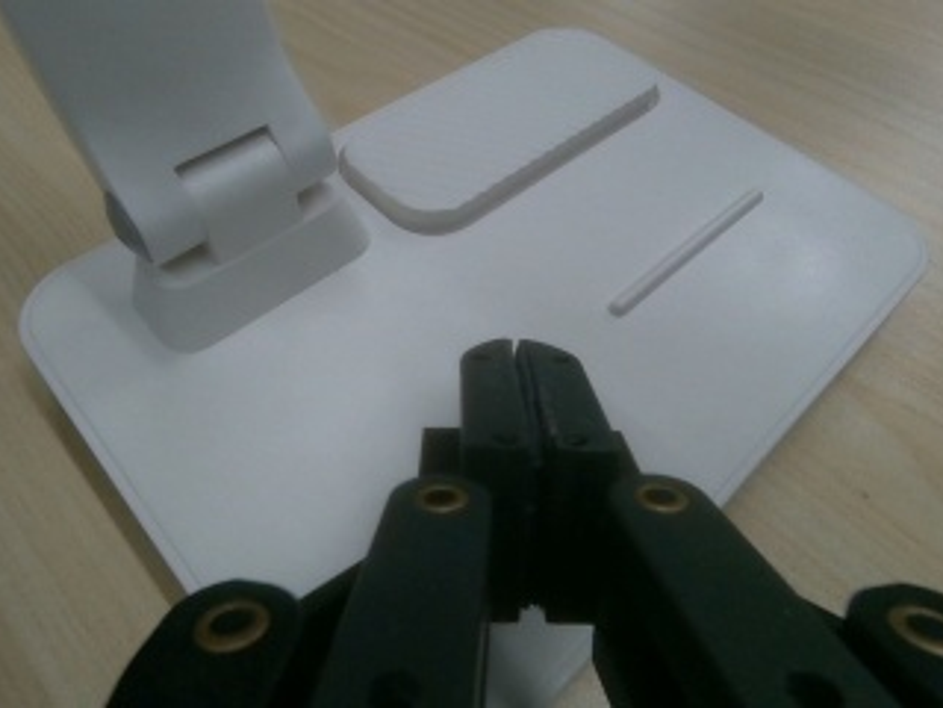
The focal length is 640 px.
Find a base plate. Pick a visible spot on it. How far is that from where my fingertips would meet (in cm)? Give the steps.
Where the fingertips would meet: pixel (506, 391), depth ≈ 11.2 cm
Base plate: pixel (254, 435), depth ≈ 11.3 cm
Forward = object depth − fingertip depth = 11.3 − 11.2 = 0.1 cm
Right of the fingertips ≈ -4.4 cm
Down from the fingertips ≈ 0.8 cm
Straight-line distance = √(forward² + right² + down²) = √(0.1² + (-4.4)² + 0.8²) = 4.5 cm
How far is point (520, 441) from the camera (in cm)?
7.7
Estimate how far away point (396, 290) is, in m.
0.132
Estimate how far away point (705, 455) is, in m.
0.115
